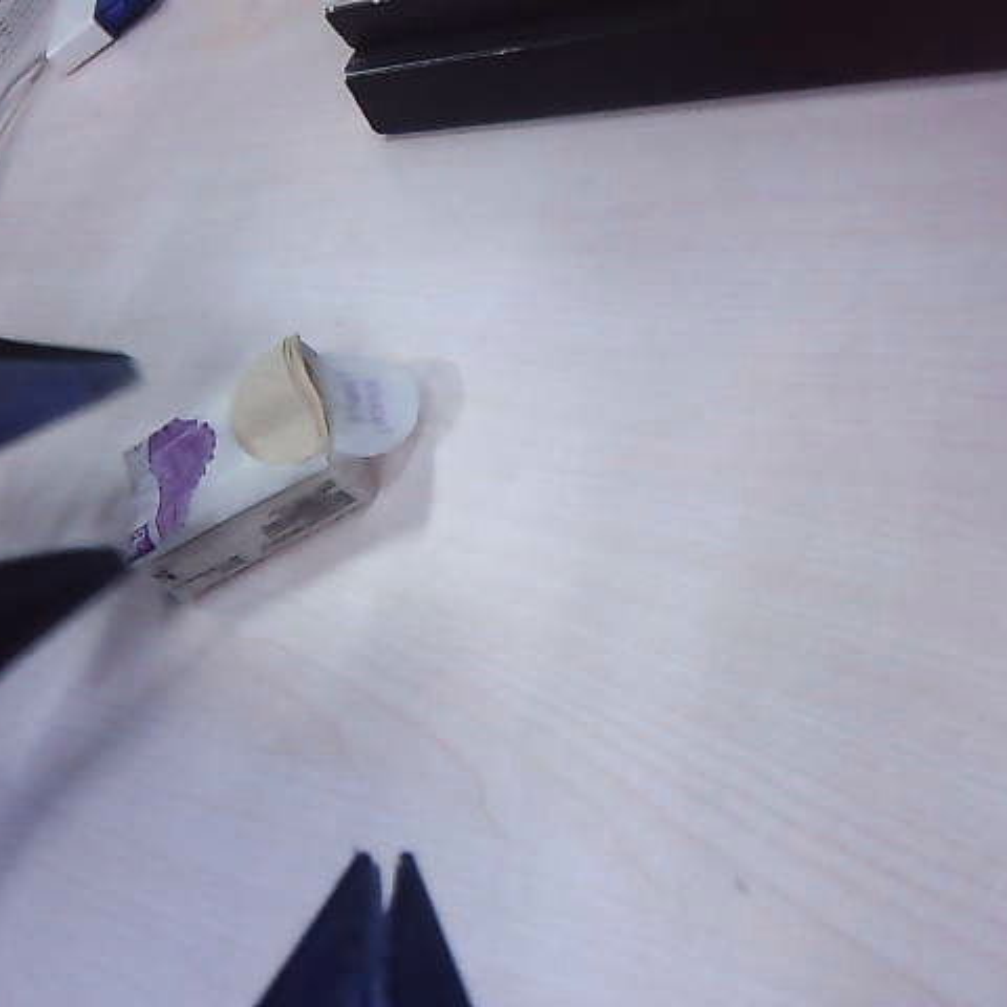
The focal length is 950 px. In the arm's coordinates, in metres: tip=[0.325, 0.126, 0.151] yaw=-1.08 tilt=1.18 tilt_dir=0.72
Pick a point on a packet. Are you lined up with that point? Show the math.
Packet: pixel (250, 485)
Spot straight below the gripper: (745, 1004)
Offset right in the picture: about -0.118 m
Offset up in the picture: about 0.134 m
Picture right, in the arm's axes = (cos(yaw), sin(yaw)) = (cos(-1.08), sin(-1.08)) = (0.471, -0.882)
Picture up, in the arm's axes = (-sin(yaw), cos(yaw)) = (0.882, 0.471)
Move = offset right * picture right + offset up * picture up = -0.118 * (0.471, -0.882) + 0.134 * (0.882, 0.471) = (0.063, 0.167) m
Target = tip + move = (0.325, 0.126) + (0.063, 0.167) = (0.388, 0.293) m
Distance to move = sqrt(0.063^2 + 0.167^2) = 0.178 m
Lined up (within 0.02 m)? 0.178 >= 0.02, so no
